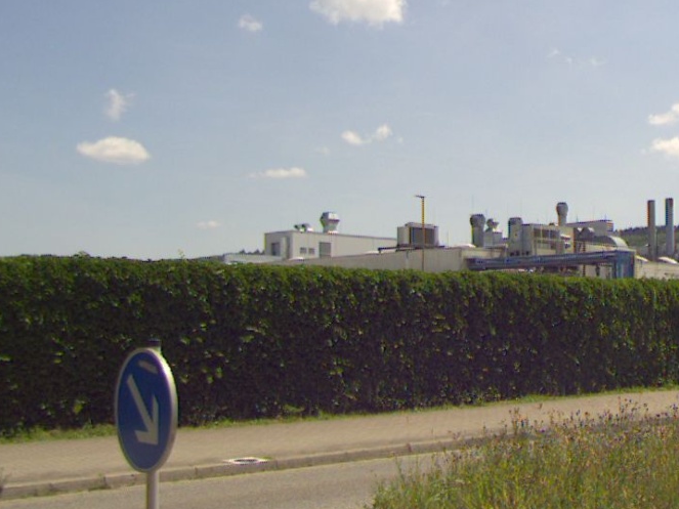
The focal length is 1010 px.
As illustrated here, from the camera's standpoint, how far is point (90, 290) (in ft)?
47.6

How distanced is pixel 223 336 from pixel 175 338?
0.75m

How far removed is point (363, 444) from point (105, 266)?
453 cm

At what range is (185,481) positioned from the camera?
10.6m

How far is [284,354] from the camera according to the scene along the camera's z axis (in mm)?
16176

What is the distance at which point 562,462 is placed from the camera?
7.25m

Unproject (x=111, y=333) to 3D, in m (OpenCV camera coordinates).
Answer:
(-3.11, 1.06, 14.65)

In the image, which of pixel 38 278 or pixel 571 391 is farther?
pixel 571 391

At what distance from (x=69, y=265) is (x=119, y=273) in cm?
68

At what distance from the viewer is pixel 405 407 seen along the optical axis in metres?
16.8

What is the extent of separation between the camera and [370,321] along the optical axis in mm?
17102

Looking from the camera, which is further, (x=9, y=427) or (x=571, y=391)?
(x=571, y=391)

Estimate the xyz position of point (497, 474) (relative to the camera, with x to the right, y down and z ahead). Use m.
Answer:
(1.10, 1.48, 6.91)

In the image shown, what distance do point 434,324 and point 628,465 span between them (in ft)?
35.5

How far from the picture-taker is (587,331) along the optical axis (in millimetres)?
20524

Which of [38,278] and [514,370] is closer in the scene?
[38,278]

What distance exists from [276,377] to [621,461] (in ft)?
31.2

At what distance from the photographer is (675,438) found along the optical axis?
718 centimetres

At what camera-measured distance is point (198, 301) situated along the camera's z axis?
15305 mm

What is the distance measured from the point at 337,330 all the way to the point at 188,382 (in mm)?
2622

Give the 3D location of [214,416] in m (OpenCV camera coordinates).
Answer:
(-1.80, 2.32, 15.33)

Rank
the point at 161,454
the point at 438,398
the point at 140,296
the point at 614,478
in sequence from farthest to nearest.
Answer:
1. the point at 438,398
2. the point at 140,296
3. the point at 614,478
4. the point at 161,454

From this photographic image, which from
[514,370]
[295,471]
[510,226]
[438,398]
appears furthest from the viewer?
[510,226]
